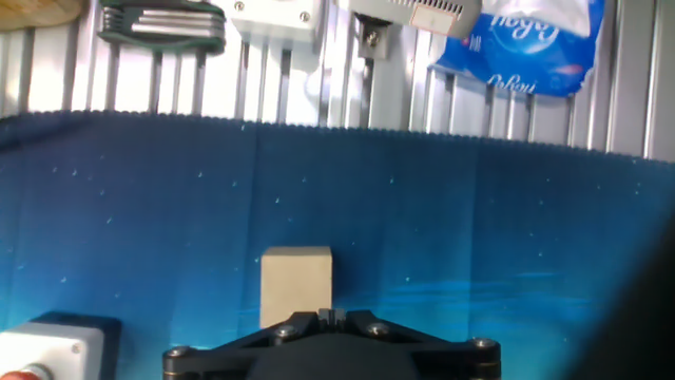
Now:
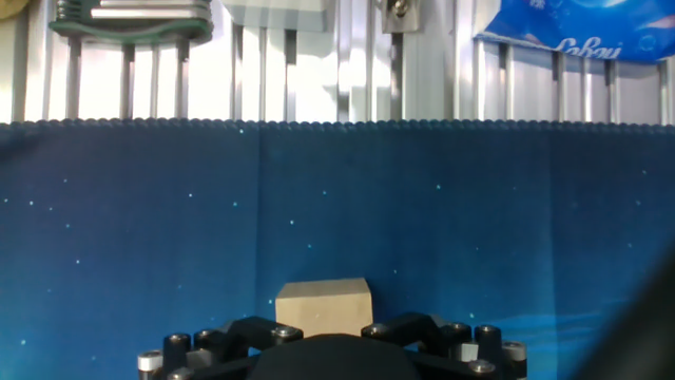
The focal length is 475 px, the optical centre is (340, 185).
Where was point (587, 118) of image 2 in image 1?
[509, 136]
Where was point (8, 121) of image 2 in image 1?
[59, 109]
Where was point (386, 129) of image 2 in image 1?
[355, 134]
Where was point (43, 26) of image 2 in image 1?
[90, 32]
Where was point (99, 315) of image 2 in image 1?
[125, 261]
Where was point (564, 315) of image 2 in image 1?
[477, 283]
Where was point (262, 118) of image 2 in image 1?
[259, 119]
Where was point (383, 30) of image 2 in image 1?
[358, 55]
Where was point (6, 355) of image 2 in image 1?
[50, 288]
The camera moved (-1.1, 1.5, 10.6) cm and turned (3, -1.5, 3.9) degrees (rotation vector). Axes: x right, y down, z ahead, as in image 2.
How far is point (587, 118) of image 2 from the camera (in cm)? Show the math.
In image 1: (509, 136)
Lens distortion: small
With the camera's turn undone = (509, 136) rotated by (-3, 1.5, -3.9) degrees = (519, 149)
Parallax in x = 519 - 587 = -68 px
Pixels from centre = 519 - 340 = 179 px
Depth = (focal length * move right - pixels from centre * move ahead) / parallax = (475 * (-1.1) - 179 * 10.6) / (-68) = (-522.5 - 1897.4) / (-68) = -2419.9 / (-68) = 35.6 cm
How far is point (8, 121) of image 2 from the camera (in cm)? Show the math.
In image 1: (59, 109)
Lens distortion: small
With the camera's turn undone = (59, 109) rotated by (-3, 1.5, -3.9) degrees = (74, 154)
Parallax in x = 74 - 8 = 66 px
Pixels from centre = 74 - 340 = -266 px
Depth = (focal length * move right - pixels from centre * move ahead) / parallax = (475 * (-1.1) - (-266) * 10.6) / 66 = (-522.5 - (-2819.6)) / 66 = 2297.1 / 66 = 34.8 cm
